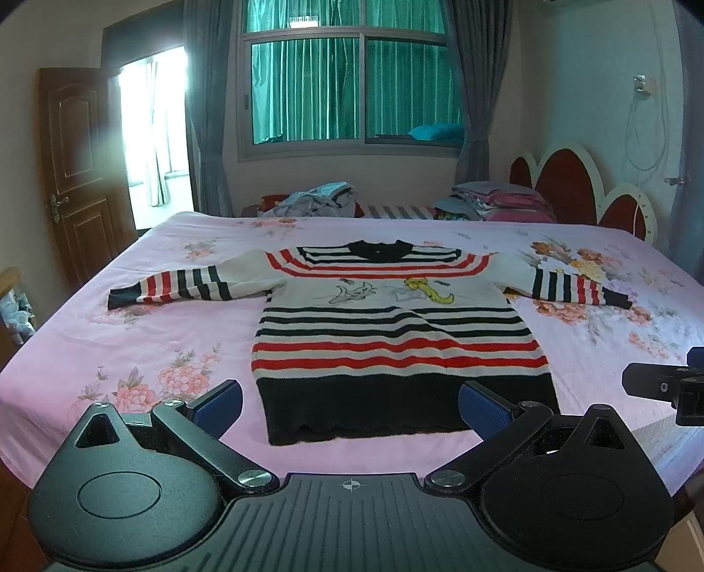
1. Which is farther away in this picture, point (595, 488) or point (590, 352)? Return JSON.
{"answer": "point (590, 352)"}
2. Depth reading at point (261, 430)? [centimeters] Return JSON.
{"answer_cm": 34.3}
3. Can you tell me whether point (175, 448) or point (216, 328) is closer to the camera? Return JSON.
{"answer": "point (175, 448)"}
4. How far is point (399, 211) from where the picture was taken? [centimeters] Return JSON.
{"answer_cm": 218.9}
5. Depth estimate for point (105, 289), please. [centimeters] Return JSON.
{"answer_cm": 58.3}
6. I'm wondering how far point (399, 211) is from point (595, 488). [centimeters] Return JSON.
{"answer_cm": 226.4}
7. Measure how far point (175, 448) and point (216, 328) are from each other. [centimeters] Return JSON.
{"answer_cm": 46.5}
